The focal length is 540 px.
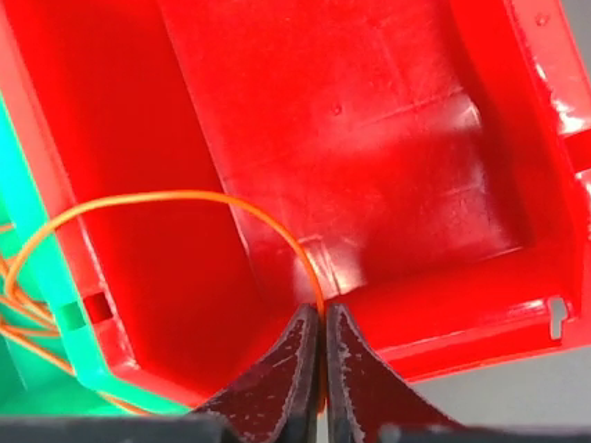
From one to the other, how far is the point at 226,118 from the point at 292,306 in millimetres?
72

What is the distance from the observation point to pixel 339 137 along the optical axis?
0.188m

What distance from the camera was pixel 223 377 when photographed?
0.159 m

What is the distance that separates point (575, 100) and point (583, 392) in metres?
0.116

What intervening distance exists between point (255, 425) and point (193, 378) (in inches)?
3.20

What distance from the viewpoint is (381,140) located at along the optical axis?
18.4 cm

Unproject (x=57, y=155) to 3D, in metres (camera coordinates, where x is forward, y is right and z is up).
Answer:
(0.130, -0.055, 0.015)

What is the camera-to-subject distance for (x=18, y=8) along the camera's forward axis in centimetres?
13.5

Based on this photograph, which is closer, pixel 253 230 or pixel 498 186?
pixel 498 186

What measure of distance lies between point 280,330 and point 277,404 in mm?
115

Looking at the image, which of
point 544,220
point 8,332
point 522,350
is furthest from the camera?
point 8,332

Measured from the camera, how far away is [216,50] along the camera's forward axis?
0.646 ft

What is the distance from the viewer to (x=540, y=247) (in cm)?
16.5

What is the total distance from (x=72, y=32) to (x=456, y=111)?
11.5 cm

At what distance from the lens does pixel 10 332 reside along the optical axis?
232 mm

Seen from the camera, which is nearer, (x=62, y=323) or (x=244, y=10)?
(x=62, y=323)

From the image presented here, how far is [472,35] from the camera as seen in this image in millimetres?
160

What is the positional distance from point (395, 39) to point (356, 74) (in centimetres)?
1.7

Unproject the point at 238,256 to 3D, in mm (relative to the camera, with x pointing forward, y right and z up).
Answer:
(197, -20, -13)

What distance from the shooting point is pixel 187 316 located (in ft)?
0.516

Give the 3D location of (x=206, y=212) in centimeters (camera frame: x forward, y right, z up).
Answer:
(18.5, -2.9, 0.3)

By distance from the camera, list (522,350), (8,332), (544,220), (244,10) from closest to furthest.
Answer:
(522,350), (544,220), (244,10), (8,332)

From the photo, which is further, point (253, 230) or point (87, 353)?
point (253, 230)
